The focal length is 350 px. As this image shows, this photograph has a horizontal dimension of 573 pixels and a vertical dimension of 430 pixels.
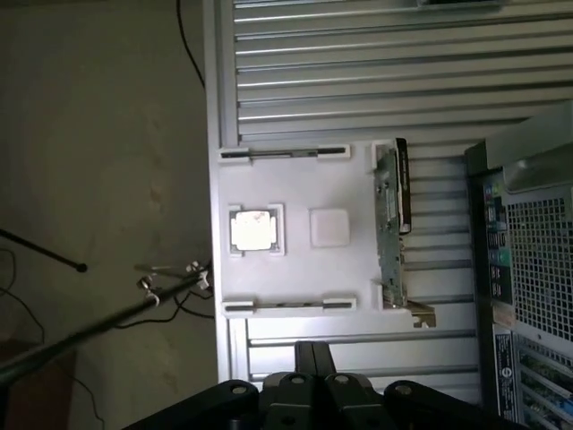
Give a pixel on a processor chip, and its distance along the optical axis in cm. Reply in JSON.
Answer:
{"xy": [253, 231], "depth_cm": 38.9}

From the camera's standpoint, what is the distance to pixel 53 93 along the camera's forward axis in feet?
4.450

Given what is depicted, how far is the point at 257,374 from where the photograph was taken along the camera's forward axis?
406 mm

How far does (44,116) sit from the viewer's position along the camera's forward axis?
4.445 ft

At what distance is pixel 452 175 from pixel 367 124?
11.4cm

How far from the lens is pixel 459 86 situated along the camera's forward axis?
40.7 cm

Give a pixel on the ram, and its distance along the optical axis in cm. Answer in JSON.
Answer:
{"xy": [282, 153], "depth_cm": 38.7}

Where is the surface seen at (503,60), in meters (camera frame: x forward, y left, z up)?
(0.405, -0.253, 0.185)

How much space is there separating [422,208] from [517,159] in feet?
0.388

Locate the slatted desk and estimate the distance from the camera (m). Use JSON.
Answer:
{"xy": [358, 55], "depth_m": 0.414}

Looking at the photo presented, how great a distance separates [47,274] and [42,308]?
0.130m

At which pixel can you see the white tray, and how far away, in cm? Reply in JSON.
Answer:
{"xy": [295, 269], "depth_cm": 39.8}

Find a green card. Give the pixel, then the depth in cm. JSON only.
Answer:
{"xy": [390, 224], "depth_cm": 33.9}

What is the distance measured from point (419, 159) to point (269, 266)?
0.212 m

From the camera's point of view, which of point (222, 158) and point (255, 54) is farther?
point (255, 54)

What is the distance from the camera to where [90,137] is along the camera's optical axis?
1.334 metres

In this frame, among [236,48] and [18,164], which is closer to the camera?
[236,48]

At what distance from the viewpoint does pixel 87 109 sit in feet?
4.398

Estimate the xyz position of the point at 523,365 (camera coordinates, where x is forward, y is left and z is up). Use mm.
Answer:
(361, -246, -152)

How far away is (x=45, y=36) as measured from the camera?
137.1 centimetres

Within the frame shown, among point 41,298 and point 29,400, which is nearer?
point 29,400

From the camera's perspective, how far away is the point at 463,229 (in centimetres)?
40.1
